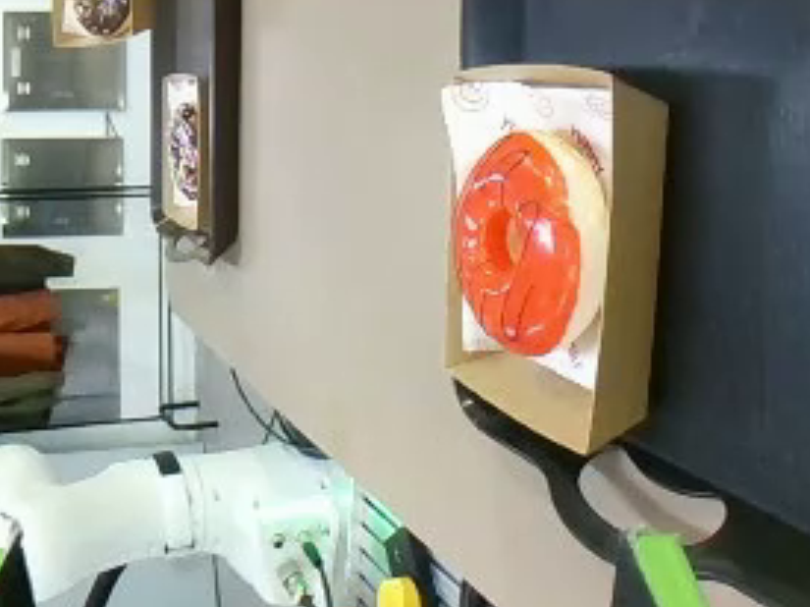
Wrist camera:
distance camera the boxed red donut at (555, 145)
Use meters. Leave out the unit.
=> 0.416
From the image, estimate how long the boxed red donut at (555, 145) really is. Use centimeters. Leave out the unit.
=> 15.3
